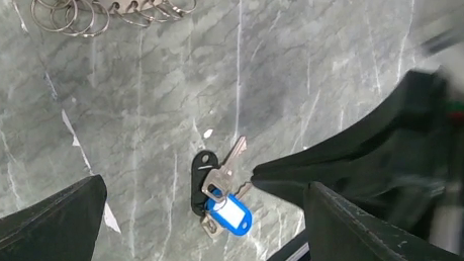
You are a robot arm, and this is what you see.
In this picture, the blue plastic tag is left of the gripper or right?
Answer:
right
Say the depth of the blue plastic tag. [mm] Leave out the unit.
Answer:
300
